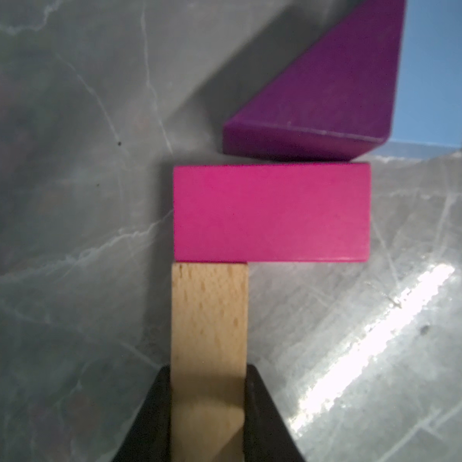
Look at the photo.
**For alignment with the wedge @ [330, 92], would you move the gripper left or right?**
right

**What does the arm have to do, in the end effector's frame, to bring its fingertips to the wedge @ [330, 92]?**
right: 3.1 cm, up: 8.8 cm and forward: 1.3 cm

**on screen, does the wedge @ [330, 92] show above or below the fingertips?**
above

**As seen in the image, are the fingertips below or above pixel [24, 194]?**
below

